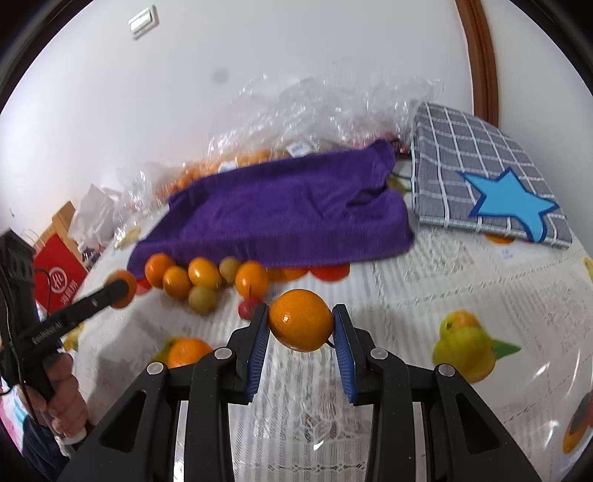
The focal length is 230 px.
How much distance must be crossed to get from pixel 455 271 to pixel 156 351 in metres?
0.298

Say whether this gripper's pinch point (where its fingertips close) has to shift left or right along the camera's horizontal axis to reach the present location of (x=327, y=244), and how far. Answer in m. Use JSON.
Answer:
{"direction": "right", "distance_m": 0.023}

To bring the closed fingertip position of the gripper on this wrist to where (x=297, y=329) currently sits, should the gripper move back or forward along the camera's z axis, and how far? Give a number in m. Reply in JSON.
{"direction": "back", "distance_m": 0.029}

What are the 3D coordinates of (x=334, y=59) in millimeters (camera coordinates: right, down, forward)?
(74, -433, 372)

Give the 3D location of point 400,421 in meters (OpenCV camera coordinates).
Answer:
(0.026, 0.044, 0.043)

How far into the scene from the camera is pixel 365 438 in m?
0.101

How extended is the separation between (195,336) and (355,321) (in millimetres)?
146

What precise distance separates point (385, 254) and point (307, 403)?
0.142 metres

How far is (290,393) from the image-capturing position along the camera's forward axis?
0.448 ft

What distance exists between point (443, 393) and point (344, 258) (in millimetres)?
163

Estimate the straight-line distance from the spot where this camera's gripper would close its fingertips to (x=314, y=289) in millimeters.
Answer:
74

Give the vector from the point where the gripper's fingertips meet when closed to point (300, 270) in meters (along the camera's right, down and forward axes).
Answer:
(-0.002, -0.019, 0.094)

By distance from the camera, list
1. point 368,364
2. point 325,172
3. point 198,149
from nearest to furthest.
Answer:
point 368,364
point 325,172
point 198,149

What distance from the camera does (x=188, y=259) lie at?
248mm

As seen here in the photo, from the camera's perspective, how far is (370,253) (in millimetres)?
200

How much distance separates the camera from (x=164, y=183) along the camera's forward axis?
0.427 m

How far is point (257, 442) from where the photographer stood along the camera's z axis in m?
0.111

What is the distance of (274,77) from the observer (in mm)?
406

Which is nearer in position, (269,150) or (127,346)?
(127,346)

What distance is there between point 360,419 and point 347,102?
44.9 centimetres

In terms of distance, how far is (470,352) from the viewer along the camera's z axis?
4.75 inches

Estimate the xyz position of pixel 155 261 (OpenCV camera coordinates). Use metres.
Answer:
(-0.170, 0.011, 0.229)

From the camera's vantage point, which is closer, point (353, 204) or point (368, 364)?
point (368, 364)

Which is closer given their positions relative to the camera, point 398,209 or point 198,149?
point 398,209

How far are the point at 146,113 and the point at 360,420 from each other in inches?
29.56

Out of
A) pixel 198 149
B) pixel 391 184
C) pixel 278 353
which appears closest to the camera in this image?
pixel 278 353

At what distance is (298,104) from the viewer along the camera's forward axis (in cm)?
40.5
